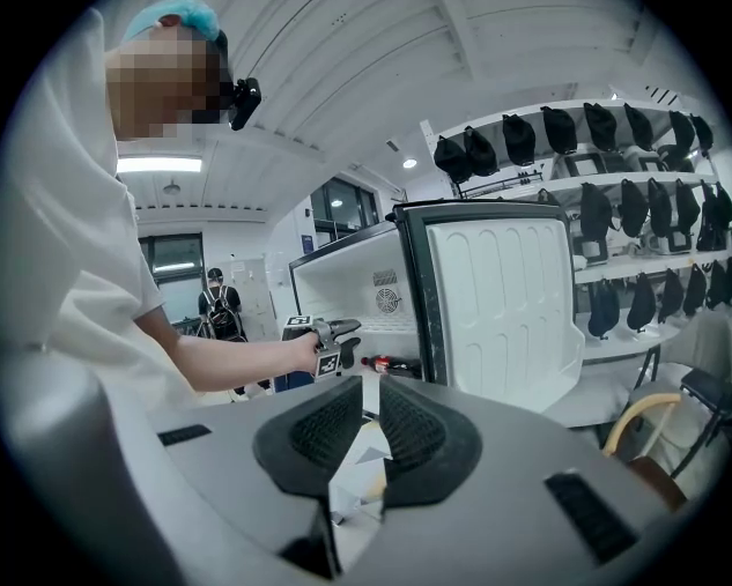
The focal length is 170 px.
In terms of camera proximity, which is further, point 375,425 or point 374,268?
point 374,268

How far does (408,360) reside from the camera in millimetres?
529

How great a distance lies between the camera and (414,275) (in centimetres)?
23.8

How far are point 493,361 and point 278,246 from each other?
3.741m

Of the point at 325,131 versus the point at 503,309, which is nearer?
the point at 503,309

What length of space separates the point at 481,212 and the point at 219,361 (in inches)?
19.84

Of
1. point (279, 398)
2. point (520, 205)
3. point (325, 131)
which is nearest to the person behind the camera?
point (279, 398)

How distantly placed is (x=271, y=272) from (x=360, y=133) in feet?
8.490

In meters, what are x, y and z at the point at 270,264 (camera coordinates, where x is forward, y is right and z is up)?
(3.009, -1.790, 0.536)

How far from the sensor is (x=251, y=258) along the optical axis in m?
2.829

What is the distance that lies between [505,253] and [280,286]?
3.311 metres

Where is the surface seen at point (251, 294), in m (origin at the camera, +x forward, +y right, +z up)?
(2.508, -1.824, -0.021)

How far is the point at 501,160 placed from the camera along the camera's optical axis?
0.579m

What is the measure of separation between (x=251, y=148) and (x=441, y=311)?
2.482m

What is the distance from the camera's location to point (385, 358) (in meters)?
0.565

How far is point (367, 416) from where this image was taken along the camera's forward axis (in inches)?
16.81

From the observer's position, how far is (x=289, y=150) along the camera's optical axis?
5.027ft

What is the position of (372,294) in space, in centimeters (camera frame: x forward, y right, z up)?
(60.0, 2.4, -0.4)

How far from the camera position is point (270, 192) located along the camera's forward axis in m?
2.453

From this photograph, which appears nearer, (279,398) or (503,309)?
(279,398)

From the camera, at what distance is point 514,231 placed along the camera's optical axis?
244mm

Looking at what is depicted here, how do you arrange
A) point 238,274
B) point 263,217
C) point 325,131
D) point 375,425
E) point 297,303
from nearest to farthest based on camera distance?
point 375,425 < point 297,303 < point 325,131 < point 238,274 < point 263,217

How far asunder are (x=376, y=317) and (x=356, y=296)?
11.0cm
